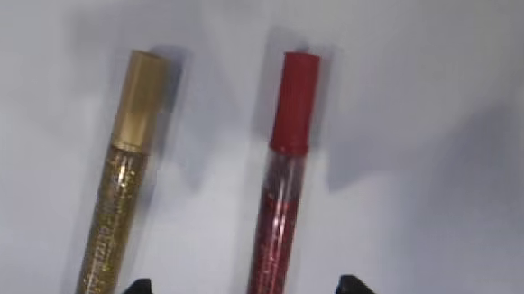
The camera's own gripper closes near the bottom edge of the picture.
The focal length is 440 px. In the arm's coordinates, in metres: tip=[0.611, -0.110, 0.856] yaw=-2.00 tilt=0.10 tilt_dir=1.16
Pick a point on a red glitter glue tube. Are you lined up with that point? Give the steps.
Red glitter glue tube: pixel (274, 219)
Spot straight below the gripper: (252, 206)
Offset right in the picture: about 0.009 m
Offset up in the picture: about 0.000 m
Picture right, in the arm's axes = (cos(yaw), sin(yaw)) = (cos(-2.00), sin(-2.00)) = (-0.416, -0.909)
Picture up, in the arm's axes = (-sin(yaw), cos(yaw)) = (0.909, -0.416)
Move = offset right * picture right + offset up * picture up = 0.009 * (-0.416, -0.909) + 0.000 * (0.909, -0.416) = (-0.004, -0.008) m
New position = tip + move = (0.611, -0.110) + (-0.004, -0.008) = (0.607, -0.118) m
Distance to move = sqrt((-0.004)^2 + (-0.008)^2) = 0.009 m
Lined up (within 0.02 m)? 0.009 < 0.02, so yes
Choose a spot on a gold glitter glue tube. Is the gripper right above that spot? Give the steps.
Gold glitter glue tube: pixel (117, 200)
Spot straight below the gripper: (252, 206)
Offset right in the picture: about -0.048 m
Offset up in the picture: about 0.006 m
Picture right, in the arm's axes = (cos(yaw), sin(yaw)) = (cos(-2.00), sin(-2.00)) = (-0.416, -0.909)
Picture up, in the arm's axes = (-sin(yaw), cos(yaw)) = (0.909, -0.416)
Move = offset right * picture right + offset up * picture up = -0.048 * (-0.416, -0.909) + 0.006 * (0.909, -0.416) = (0.025, 0.041) m
New position = tip + move = (0.611, -0.110) + (0.025, 0.041) = (0.636, -0.069) m
Distance to move = sqrt(0.025^2 + 0.041^2) = 0.048 m
Lined up (within 0.02 m)? 0.048 >= 0.02, so no
